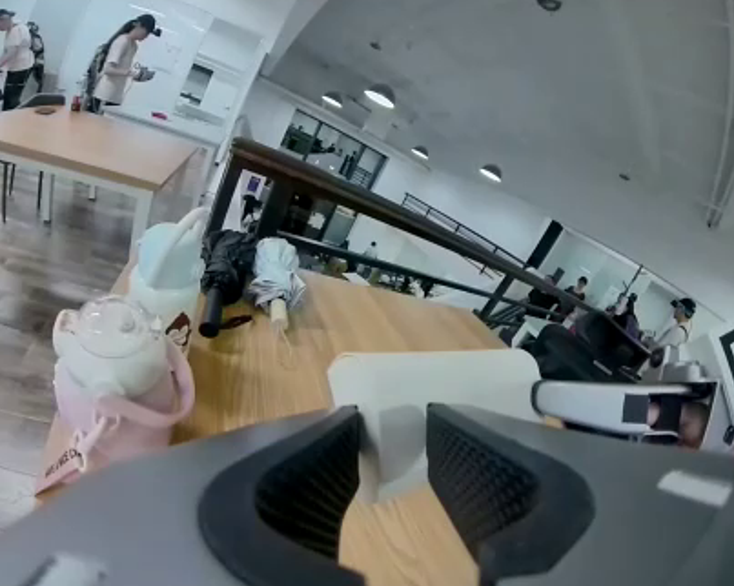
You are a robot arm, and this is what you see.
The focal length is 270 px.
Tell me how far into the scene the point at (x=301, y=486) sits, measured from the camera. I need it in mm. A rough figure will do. It's roughly 76 mm from the lens.
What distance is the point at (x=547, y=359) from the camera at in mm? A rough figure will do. About 967 mm from the camera.
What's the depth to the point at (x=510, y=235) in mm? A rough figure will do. The camera is 5773 mm from the point at (x=510, y=235).
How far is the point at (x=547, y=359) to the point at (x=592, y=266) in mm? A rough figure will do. Looks like 5358 mm.
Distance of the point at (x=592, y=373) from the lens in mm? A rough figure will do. That's 837 mm.
